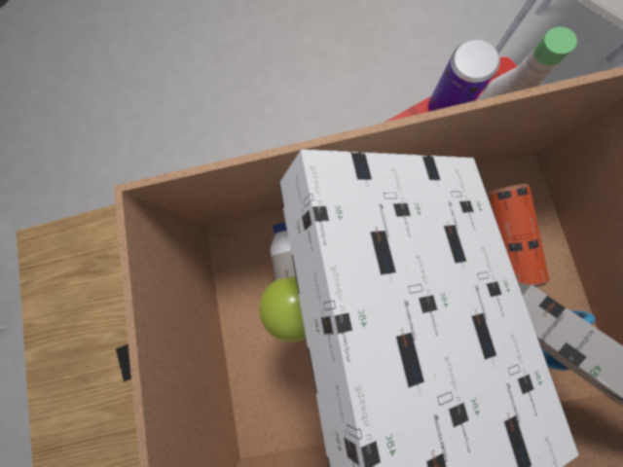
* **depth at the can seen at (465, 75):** 421 millimeters
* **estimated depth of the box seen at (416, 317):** 235 millimeters
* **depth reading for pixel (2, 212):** 1523 millimeters
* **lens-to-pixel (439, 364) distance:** 230 millimeters
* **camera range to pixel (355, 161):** 259 millimeters
